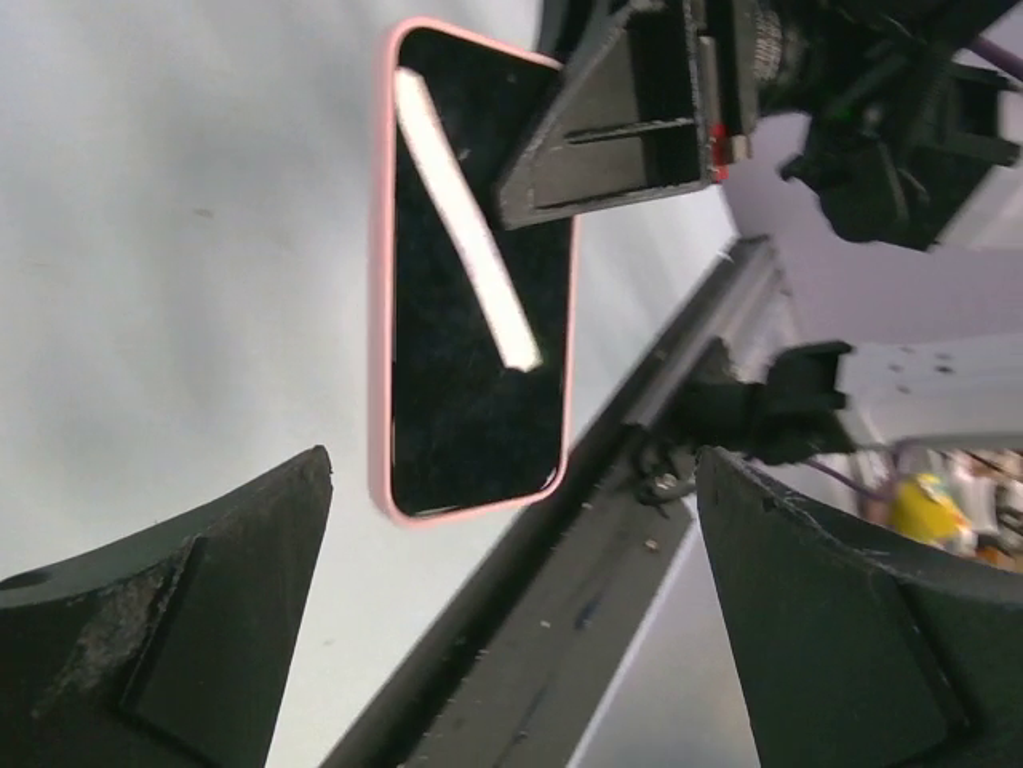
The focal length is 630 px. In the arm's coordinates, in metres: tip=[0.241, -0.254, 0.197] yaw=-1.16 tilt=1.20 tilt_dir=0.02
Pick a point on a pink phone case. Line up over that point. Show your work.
Pink phone case: at (381, 244)
Where the gripper would land: (389, 468)
Error right in the image: about -0.013 m
Error up in the image: about 0.063 m
Image right, in the arm's axes = (cos(yaw), sin(yaw)) = (cos(-1.16), sin(-1.16)) = (0.399, -0.917)
Image up, in the arm's axes = (-sin(yaw), cos(yaw)) = (0.917, 0.399)
Move = error right * image right + error up * image up = -0.013 * (0.399, -0.917) + 0.063 * (0.917, 0.399) = (0.053, 0.037) m
Target = tip + move = (0.241, -0.254) + (0.053, 0.037) = (0.294, -0.217) m
Distance to move = sqrt(0.053^2 + 0.037^2) = 0.065 m
Lined up before the move (within 0.02 m)? 0.065 >= 0.02, so no
